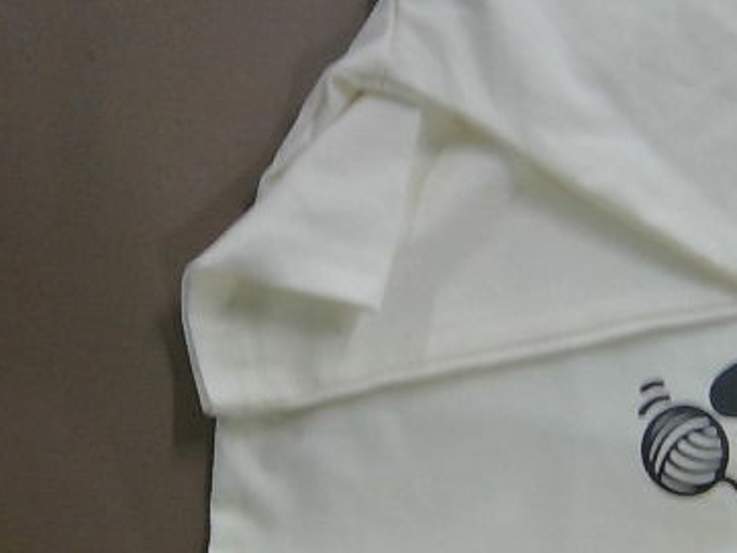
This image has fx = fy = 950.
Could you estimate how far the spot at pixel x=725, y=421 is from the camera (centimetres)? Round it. 31cm
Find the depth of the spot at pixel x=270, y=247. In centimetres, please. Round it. 30cm
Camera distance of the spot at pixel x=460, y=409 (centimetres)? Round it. 30cm
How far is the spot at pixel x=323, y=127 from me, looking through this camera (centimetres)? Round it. 32cm
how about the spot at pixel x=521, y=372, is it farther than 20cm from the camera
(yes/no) yes
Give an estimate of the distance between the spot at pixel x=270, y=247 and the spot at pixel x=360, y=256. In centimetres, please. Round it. 3cm
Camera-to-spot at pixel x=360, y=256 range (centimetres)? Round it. 30cm
